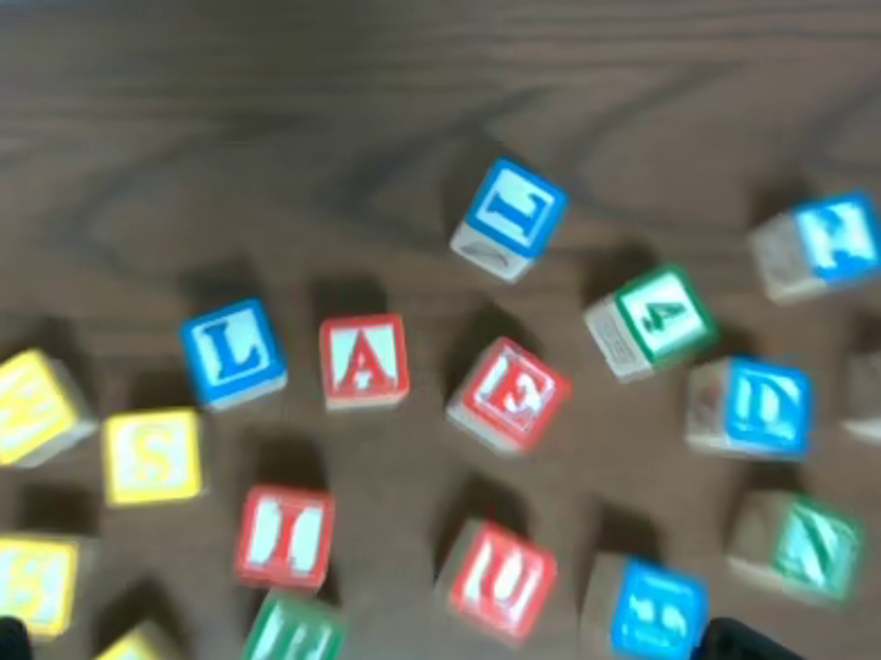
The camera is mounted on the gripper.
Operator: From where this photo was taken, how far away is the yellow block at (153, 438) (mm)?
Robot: Depth: 252 mm.
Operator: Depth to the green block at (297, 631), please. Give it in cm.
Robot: I'd estimate 25.0 cm.
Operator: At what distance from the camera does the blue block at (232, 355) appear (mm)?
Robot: Somewhere near 256 mm.
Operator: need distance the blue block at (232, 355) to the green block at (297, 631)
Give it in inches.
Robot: It comes to 3.9 in.
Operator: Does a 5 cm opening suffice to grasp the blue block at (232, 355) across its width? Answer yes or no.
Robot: Yes.
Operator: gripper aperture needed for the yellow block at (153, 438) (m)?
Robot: I'd say 0.032 m.
